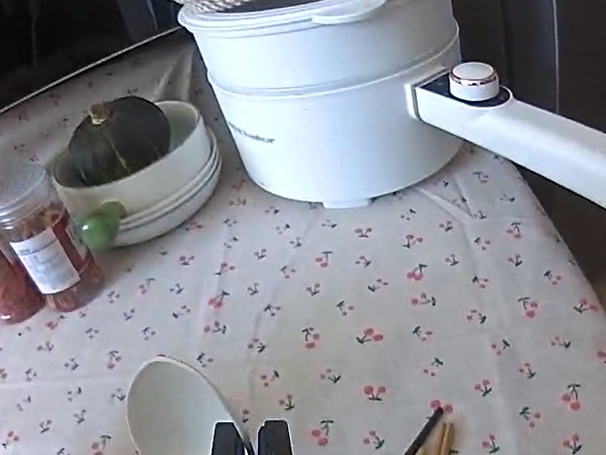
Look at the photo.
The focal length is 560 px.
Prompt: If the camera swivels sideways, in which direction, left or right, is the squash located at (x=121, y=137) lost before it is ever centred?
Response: right

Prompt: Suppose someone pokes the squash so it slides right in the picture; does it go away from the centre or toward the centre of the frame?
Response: toward the centre

